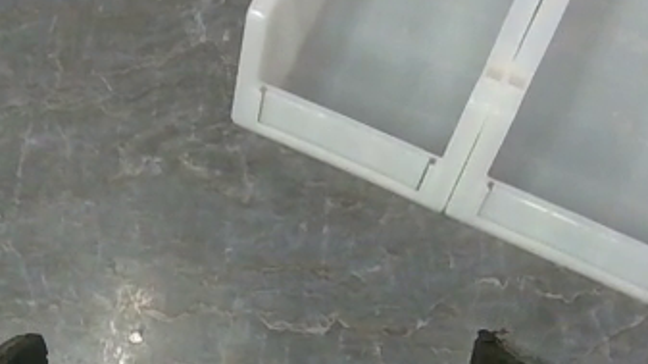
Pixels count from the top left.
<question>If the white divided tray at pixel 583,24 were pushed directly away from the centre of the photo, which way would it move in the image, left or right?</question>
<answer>right</answer>
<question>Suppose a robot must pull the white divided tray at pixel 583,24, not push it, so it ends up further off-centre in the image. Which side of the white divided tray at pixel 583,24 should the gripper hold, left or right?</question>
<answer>right</answer>
